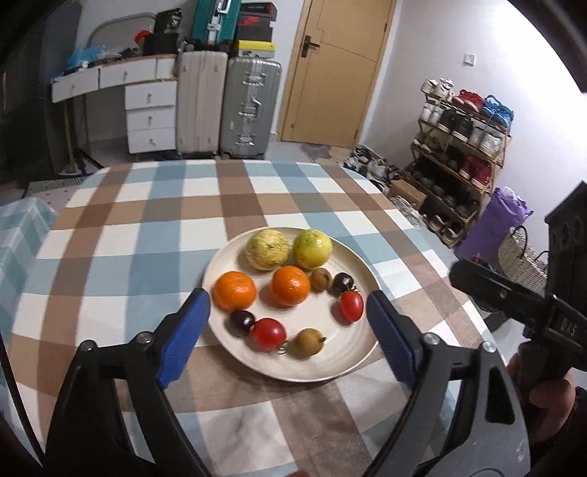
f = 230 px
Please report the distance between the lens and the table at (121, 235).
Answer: 29.4 centimeters
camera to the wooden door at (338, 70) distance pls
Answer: 195.2 centimeters
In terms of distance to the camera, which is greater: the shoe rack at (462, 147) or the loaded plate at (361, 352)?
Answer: the shoe rack
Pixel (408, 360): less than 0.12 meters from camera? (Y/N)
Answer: Y
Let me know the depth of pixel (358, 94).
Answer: 218.6 centimeters
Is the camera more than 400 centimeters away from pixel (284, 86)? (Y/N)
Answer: N
